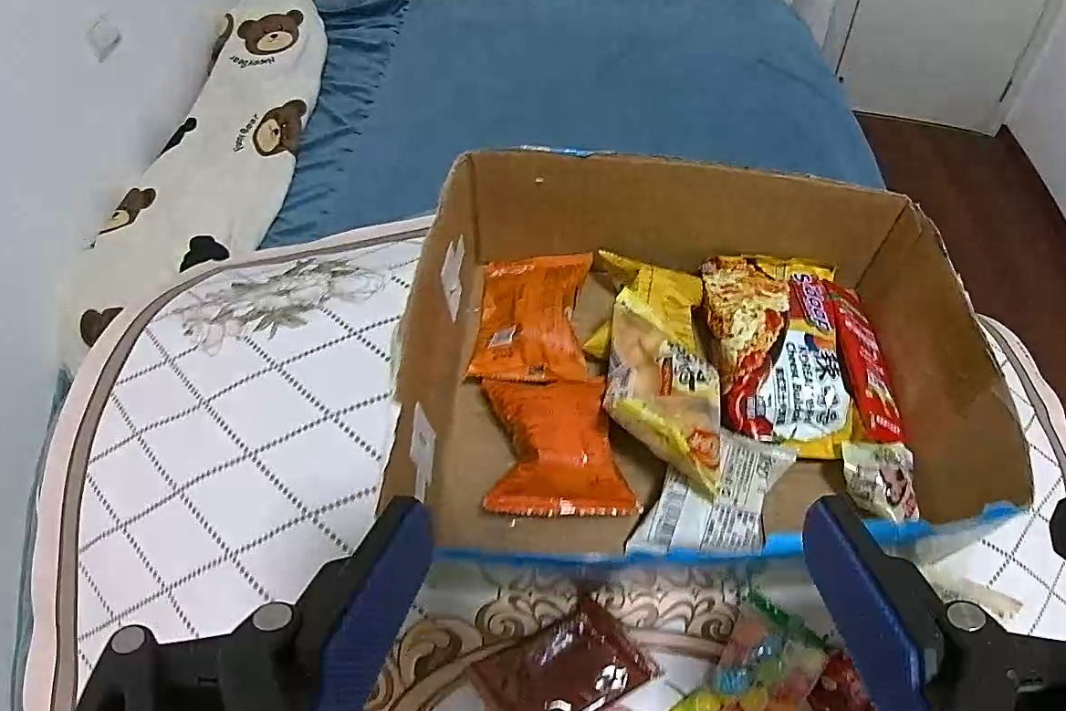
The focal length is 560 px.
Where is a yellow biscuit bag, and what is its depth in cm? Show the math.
Position in the image: (659, 381)
Opposite edges: (632, 436), (698, 353)
Span in pixels = √((698 - 632)² + (436 - 353)²) = 106 px
True span ≈ 5.7 cm
Distance from the camera = focal length × true span / span in pixels = 560 × 5.7 / 106 = 30.1 cm
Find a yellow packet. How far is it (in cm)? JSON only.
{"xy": [669, 291], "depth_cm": 36.3}
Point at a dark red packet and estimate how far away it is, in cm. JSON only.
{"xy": [548, 682], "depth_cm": 25.3}
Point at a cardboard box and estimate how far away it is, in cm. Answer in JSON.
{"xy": [512, 204], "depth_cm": 36.0}
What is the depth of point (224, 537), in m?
0.258
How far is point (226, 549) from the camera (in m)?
0.254
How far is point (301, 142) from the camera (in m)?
0.947
